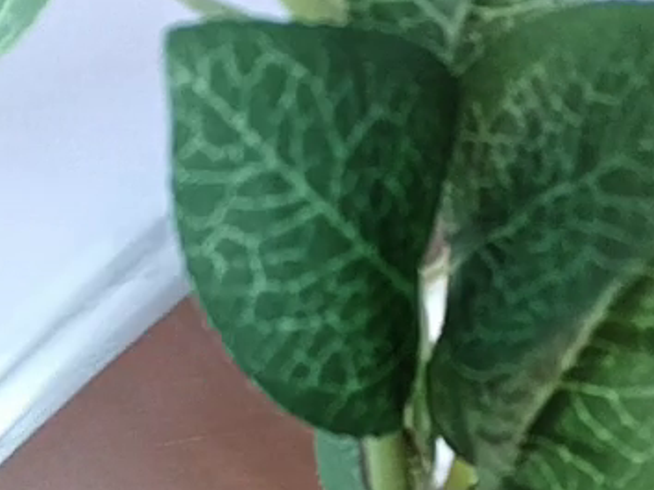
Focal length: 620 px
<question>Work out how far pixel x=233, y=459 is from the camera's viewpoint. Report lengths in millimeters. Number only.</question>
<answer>324</answer>
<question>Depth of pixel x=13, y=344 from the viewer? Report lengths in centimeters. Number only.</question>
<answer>32.4</answer>
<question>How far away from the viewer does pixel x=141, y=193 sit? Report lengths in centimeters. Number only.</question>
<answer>35.8</answer>
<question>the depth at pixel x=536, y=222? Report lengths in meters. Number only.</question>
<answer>0.061</answer>
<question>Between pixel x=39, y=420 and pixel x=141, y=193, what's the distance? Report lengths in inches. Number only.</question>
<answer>5.6</answer>
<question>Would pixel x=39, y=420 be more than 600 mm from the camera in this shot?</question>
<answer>No</answer>
